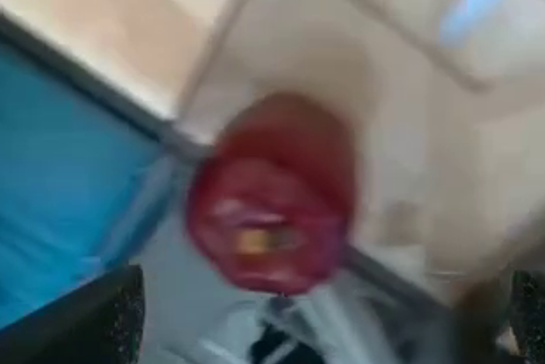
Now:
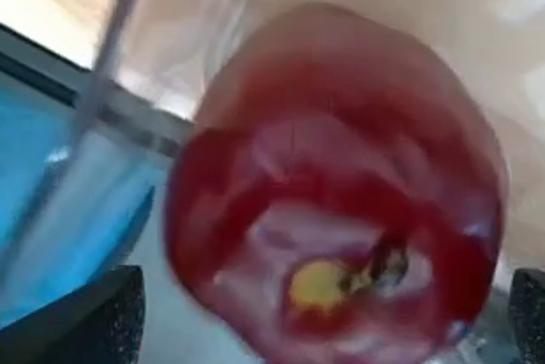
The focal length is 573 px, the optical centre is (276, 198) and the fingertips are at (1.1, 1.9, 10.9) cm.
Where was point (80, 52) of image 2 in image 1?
[161, 108]
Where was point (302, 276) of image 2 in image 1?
[247, 236]
